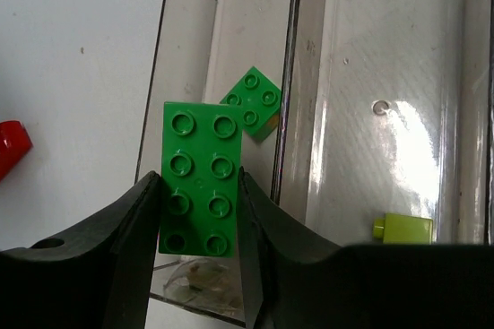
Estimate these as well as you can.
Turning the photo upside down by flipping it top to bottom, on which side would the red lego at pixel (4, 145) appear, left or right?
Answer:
Left.
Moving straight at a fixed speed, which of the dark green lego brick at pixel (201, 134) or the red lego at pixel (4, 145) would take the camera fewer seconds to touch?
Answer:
The dark green lego brick.
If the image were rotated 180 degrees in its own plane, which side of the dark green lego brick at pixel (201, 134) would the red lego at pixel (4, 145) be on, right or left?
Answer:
Right.
